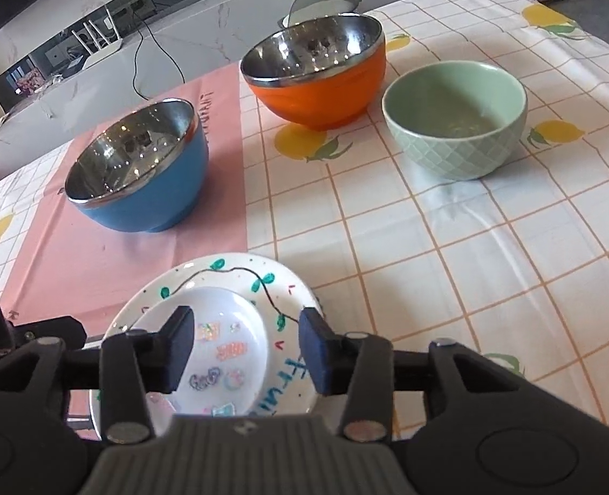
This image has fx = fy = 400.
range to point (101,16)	132.9 centimeters
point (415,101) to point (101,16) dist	164.4 centimeters
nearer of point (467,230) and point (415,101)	Point (467,230)
